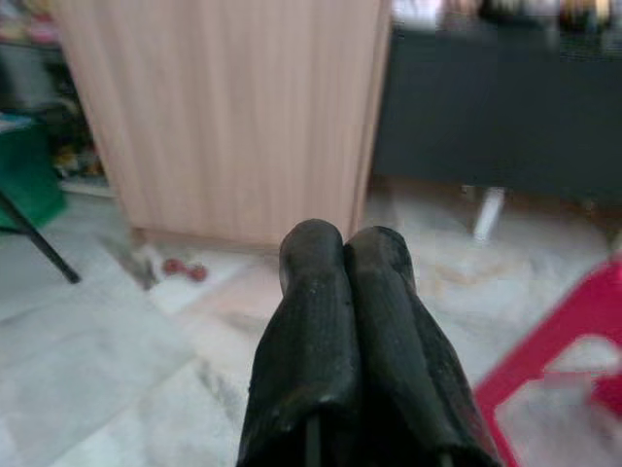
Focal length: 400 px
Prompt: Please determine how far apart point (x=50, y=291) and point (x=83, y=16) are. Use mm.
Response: Roughly 605mm.

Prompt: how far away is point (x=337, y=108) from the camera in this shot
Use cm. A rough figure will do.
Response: It's roughly 72cm from the lens.

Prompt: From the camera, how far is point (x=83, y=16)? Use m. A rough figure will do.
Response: Approximately 0.67m.

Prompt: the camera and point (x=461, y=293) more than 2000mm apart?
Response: No

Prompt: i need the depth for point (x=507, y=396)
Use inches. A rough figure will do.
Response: The camera is 23in from point (x=507, y=396).

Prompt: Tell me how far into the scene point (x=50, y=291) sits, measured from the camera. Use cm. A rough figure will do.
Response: Roughly 91cm from the viewpoint.

